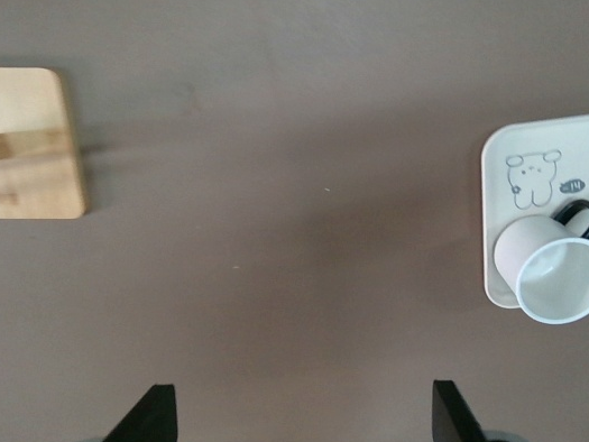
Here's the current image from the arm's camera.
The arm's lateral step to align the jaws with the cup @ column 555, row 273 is 27.0 centimeters to the right.
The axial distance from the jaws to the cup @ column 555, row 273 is 34.4 centimeters.
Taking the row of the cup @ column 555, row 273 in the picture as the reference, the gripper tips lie below it.
